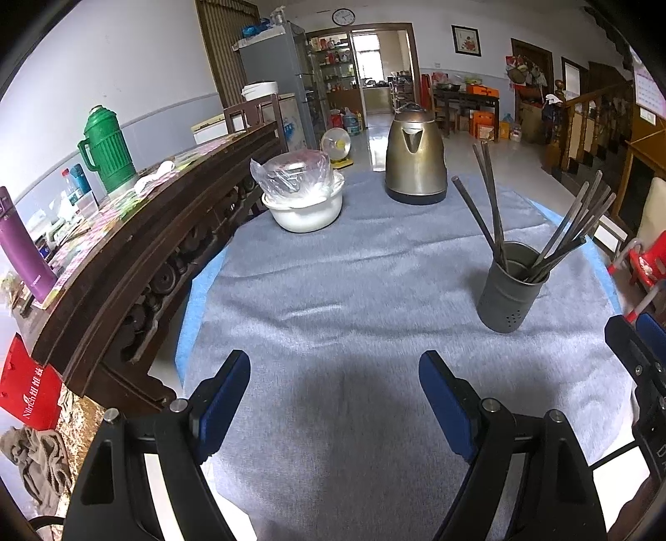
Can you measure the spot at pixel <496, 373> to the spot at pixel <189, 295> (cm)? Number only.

54.8

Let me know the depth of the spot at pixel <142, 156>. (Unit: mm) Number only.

1112

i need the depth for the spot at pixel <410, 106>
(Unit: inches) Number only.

17.5

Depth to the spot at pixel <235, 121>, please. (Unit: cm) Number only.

131.5

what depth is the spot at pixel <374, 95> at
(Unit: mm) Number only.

3727

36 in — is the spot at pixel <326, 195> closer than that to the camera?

Yes

